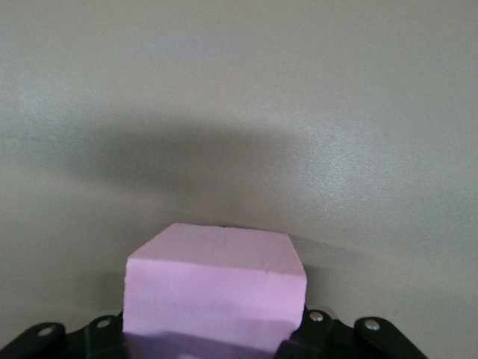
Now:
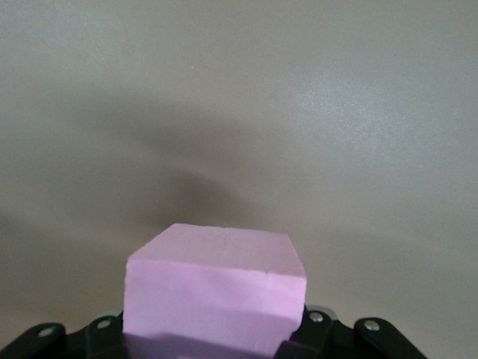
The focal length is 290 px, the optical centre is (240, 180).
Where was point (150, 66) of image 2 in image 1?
out of view
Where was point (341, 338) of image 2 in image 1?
on the gripper
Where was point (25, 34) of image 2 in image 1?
out of view
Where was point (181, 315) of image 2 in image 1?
moved
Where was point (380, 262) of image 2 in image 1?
out of view
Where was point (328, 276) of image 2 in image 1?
out of view
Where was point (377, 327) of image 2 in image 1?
on the gripper
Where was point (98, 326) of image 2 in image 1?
on the gripper
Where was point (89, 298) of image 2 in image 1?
out of view
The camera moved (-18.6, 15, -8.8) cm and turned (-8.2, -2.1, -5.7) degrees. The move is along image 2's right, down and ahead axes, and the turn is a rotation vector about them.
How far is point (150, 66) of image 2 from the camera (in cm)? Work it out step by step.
Match in image 1: out of view, so can't triangulate
Depth by eye ~ 28.0 cm
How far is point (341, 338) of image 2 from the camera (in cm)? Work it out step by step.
Match in image 1: it moves with the camera, so can't triangulate
Depth by eye ~ 10.5 cm
